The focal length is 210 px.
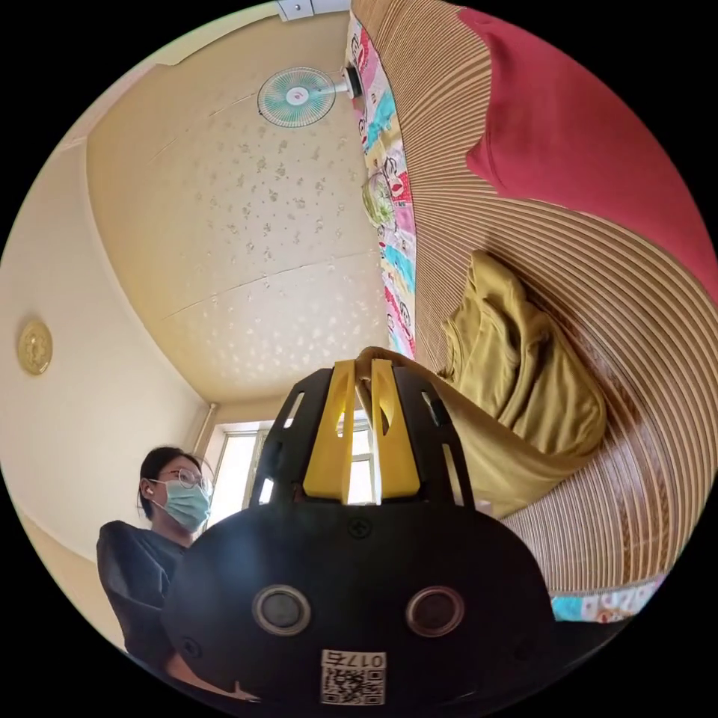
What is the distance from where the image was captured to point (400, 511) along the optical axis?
0.048 meters

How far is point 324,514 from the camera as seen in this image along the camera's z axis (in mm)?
48

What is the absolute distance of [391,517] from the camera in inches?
1.85

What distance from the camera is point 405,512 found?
0.048 m

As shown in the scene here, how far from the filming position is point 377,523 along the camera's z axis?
0.046 meters

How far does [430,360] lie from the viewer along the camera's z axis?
0.876 meters
